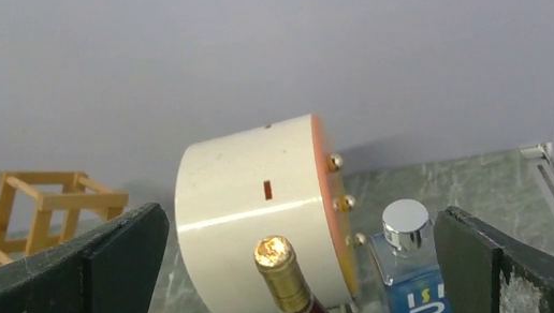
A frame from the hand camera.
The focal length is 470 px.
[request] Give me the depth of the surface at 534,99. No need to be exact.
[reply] Around 71 cm
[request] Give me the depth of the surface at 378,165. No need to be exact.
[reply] Around 82 cm
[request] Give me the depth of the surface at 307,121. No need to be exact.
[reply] Around 56 cm
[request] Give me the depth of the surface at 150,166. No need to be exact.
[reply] Around 85 cm
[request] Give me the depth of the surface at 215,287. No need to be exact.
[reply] Around 52 cm
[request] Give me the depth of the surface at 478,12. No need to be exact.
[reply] Around 63 cm
